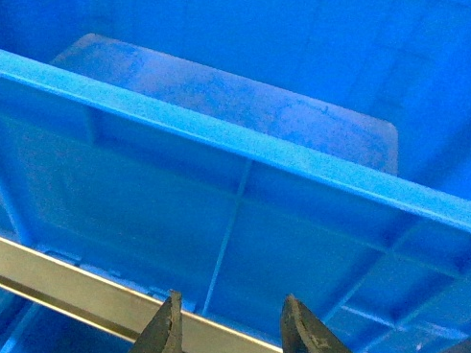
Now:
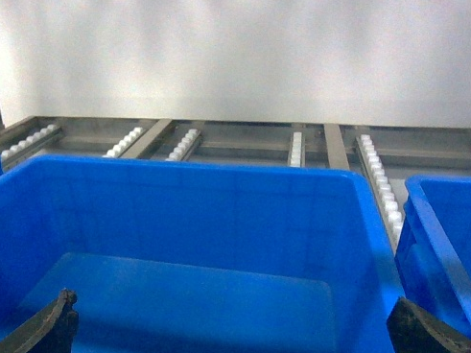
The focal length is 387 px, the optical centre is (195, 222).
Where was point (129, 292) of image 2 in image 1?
[163, 89]
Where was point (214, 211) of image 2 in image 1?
[292, 1]
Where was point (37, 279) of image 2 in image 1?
[53, 53]
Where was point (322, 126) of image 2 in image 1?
out of view
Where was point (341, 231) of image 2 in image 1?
[448, 55]
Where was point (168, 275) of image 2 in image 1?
[210, 81]
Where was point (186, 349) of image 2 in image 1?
hidden
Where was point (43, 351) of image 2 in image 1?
on the gripper
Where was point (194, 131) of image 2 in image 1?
out of view
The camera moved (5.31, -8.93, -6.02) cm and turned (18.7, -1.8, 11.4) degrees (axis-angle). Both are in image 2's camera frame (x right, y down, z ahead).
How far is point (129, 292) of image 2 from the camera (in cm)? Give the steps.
Match in image 1: (163, 89)
Lens distortion: small
With the camera's turn undone = (163, 89) rotated by (-18.7, 1.8, -11.4) degrees = (165, 227)
Disparity in y = 227 - 292 = -65 px
Pixels from centre = 227 - 222 = 5 px
Depth = (focal length * move down - pixels from centre * move ahead) / disparity = (387 * (-8.93) - 5 * (-6.02)) / (-65) = (-3455.91 - (-30.1)) / (-65) = -3425.81 / (-65) = 52.7 cm
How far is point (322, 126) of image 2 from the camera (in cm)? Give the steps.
Match in image 1: out of view, so can't triangulate
Estimated depth: about 104.9 cm
